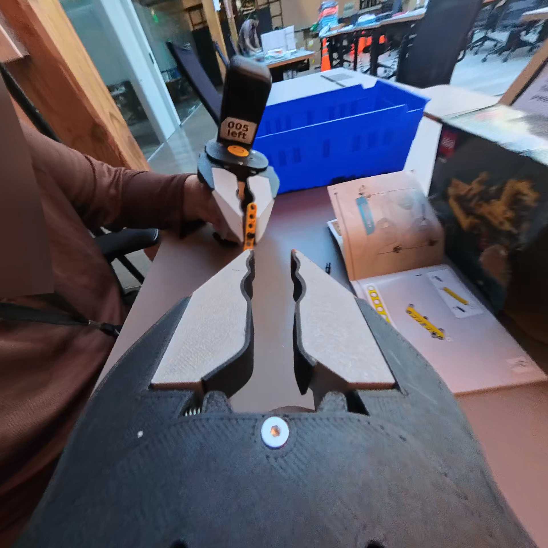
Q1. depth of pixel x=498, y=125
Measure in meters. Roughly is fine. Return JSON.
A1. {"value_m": 0.18}

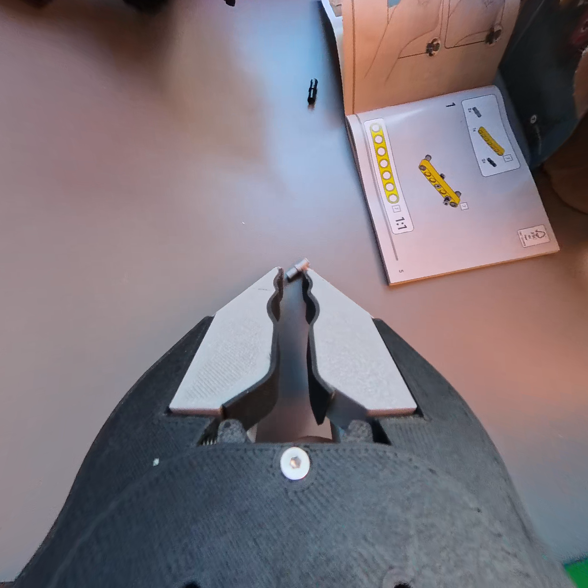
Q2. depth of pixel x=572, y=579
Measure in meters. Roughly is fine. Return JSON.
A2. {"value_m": 0.11}

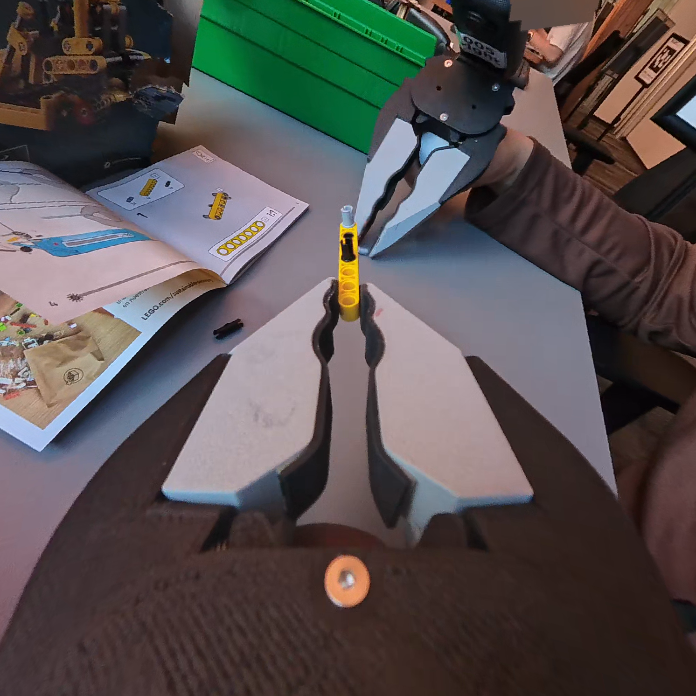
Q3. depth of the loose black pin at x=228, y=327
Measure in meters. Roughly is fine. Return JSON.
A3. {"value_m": 0.20}

